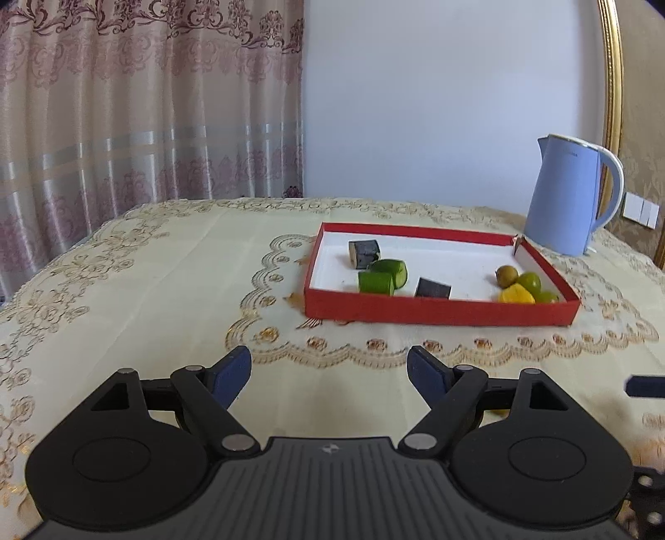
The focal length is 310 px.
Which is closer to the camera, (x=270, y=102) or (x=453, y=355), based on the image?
(x=453, y=355)

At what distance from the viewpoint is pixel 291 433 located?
0.186m

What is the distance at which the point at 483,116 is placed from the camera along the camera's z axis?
96.3 cm

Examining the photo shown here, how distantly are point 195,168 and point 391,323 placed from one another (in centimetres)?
88.1

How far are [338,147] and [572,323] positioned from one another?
119.2 centimetres

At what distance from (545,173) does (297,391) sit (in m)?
0.602

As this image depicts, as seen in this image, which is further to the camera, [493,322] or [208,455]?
[493,322]

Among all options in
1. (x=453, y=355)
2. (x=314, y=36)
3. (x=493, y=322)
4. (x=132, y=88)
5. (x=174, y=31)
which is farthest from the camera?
(x=314, y=36)

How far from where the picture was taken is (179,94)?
0.773 metres

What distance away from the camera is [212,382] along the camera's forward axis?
0.101m

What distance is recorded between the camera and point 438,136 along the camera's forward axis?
3.556ft

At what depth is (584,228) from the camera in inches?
18.24

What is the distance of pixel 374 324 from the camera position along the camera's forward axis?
294 mm

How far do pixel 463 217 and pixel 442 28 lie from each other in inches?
34.47

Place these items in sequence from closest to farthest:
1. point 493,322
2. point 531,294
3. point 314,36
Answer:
point 493,322, point 531,294, point 314,36

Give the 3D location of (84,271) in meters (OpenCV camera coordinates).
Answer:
(-0.368, -0.007, 0.358)

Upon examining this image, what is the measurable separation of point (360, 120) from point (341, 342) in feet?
3.806

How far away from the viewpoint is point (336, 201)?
0.663 meters

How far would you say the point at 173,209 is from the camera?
1.979ft

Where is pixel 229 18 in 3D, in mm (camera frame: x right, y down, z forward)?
(-341, -870, 735)

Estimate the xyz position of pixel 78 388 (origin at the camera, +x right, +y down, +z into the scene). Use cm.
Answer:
(-21.4, 9.5, 18.7)

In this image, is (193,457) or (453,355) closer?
(193,457)

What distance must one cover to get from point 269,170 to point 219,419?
1302mm
